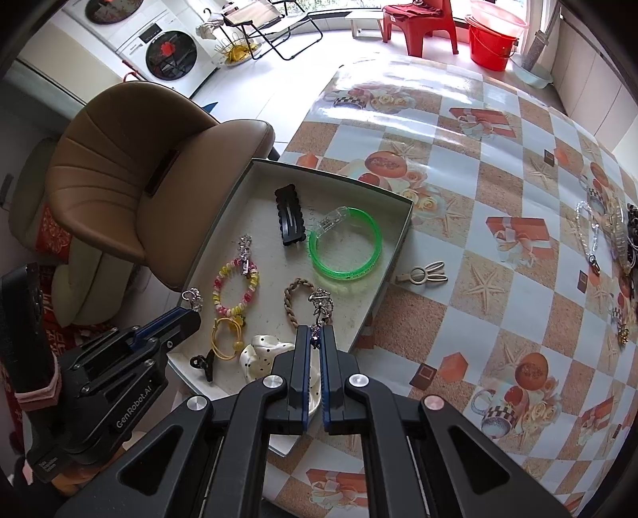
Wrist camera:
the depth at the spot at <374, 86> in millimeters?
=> roughly 299 mm
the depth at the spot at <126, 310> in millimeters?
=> roughly 1162 mm
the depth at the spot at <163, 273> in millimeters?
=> roughly 518 mm
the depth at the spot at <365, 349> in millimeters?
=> roughly 234 mm
